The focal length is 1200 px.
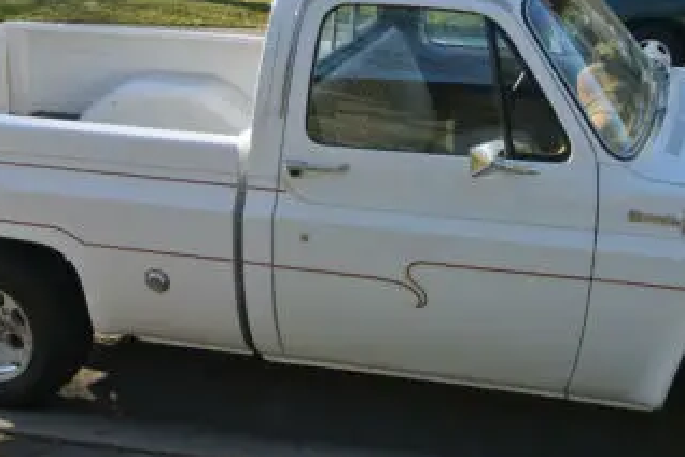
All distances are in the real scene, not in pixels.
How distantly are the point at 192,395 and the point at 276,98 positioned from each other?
1.54 meters

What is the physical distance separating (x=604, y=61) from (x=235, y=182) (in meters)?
1.42

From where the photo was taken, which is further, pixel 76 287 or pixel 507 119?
pixel 76 287

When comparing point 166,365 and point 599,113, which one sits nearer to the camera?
point 599,113

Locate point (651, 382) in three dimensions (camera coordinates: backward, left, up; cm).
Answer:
(-400, -104, -52)

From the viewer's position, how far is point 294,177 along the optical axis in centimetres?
421

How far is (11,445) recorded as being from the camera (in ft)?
15.5

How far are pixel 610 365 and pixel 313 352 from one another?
1.08 meters

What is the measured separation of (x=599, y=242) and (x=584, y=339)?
34cm

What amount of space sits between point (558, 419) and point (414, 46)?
1642 millimetres

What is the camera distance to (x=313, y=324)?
14.1 feet

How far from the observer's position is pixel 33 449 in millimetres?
4671

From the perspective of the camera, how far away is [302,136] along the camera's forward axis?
13.8ft

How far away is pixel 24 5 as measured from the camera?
61.4 feet

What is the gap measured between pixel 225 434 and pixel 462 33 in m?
1.84

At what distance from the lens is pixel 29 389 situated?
487cm

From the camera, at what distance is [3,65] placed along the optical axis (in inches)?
244

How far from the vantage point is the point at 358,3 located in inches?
163

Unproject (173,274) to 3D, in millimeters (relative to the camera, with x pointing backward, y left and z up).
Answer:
(-4423, 609, -167)

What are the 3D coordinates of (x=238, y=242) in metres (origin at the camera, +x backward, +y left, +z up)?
(-4.29, 0.37, -0.05)
